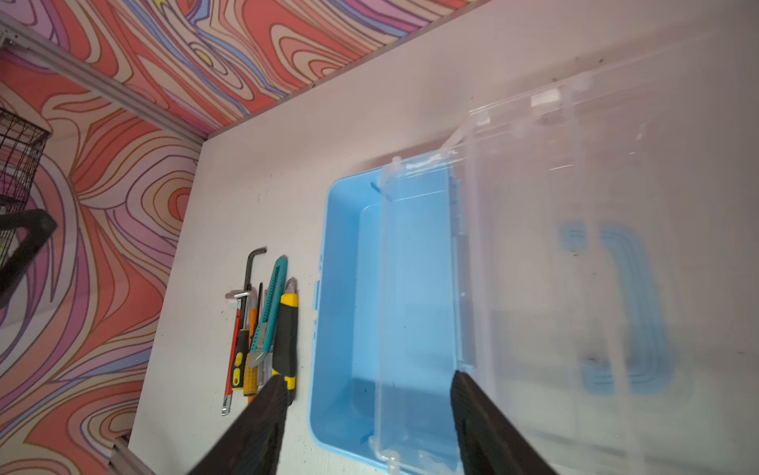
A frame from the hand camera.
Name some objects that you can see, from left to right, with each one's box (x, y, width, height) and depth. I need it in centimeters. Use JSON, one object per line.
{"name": "yellow black screwdriver", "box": [243, 283, 20, 121], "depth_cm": 39.9}
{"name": "teal utility knife", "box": [246, 255, 41, 113], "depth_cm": 39.3}
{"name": "blue plastic box", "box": [309, 167, 149, 303], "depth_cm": 31.2}

